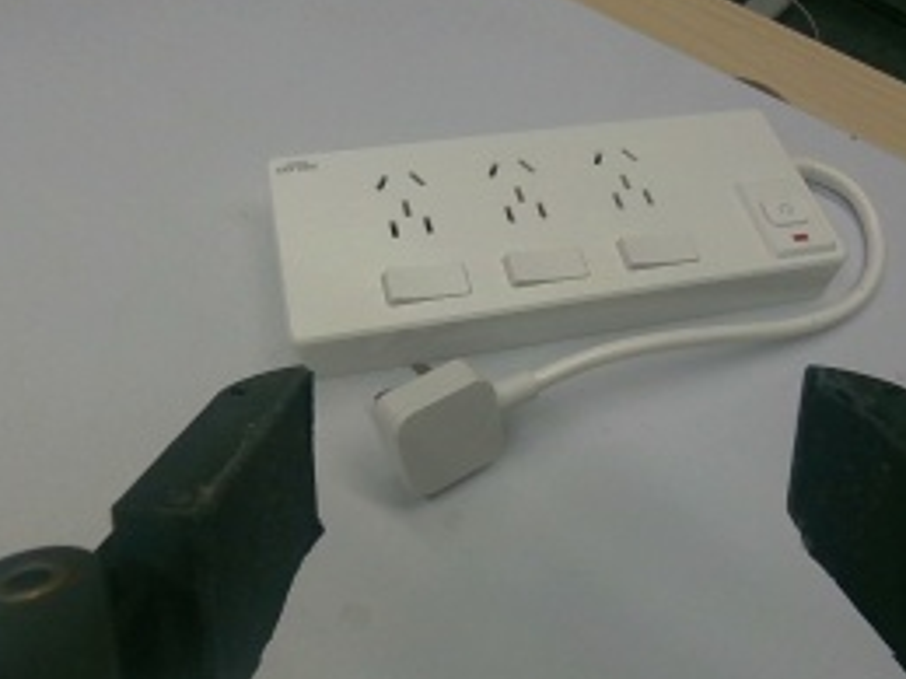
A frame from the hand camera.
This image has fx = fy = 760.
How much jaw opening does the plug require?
Around 0.039 meters
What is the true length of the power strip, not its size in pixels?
Around 0.205 meters
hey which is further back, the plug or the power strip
The power strip
